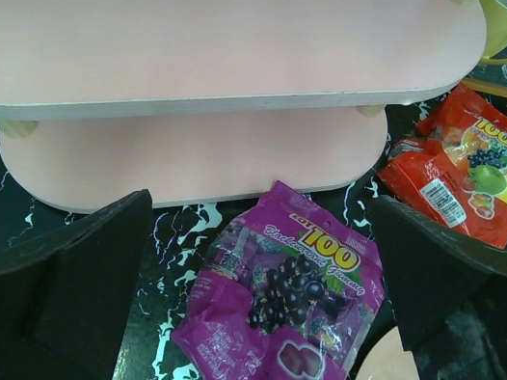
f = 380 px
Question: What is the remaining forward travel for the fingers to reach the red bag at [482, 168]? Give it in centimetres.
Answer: around 16.5 cm

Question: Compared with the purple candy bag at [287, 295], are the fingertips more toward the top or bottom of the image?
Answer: top

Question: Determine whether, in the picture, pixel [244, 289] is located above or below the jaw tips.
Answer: below

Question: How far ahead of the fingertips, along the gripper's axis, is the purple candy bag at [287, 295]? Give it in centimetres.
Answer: around 2.1 cm

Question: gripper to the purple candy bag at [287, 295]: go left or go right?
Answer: right

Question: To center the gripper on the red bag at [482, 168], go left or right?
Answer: right

